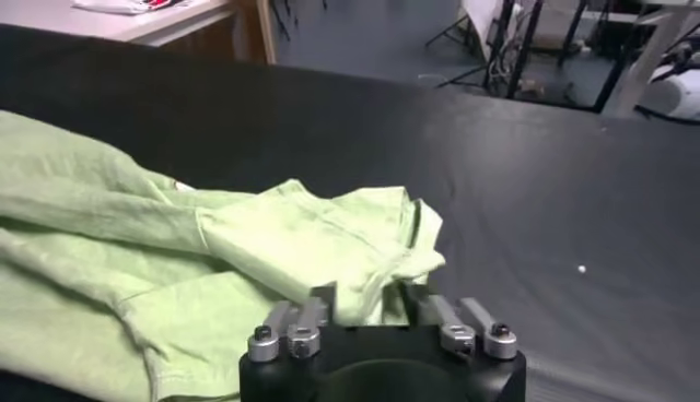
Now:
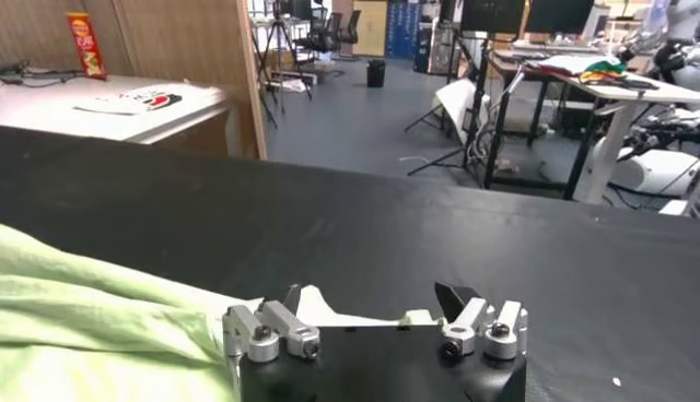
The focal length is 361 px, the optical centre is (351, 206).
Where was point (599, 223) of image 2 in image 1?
[606, 133]
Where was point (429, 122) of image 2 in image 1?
[452, 37]
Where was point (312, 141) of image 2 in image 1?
[326, 55]
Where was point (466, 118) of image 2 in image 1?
[492, 30]
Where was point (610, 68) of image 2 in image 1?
out of view
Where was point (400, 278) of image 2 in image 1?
[396, 177]
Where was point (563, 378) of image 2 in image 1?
[538, 267]
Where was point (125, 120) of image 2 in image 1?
[126, 21]
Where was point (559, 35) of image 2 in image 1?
out of view
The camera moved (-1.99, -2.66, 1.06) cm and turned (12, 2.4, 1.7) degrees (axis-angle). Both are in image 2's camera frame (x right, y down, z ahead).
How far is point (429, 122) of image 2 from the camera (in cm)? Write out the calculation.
Same point in image 1: (452, 37)
Lens distortion: small
With the camera's turn undone = (452, 37) rotated by (-12, -2.4, -1.7) degrees = (426, 121)
Disparity in x = 426 - 429 = -3 px, too small to triangulate
Estimated depth ≈ 362.8 cm
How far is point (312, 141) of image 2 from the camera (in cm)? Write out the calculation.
Same point in image 1: (326, 55)
Lens distortion: small
With the camera's turn undone = (326, 55) rotated by (-12, -2.4, -1.7) degrees = (310, 138)
Disparity in y = 138 - 141 = -3 px, too small to triangulate
Estimated depth ≈ 311.9 cm
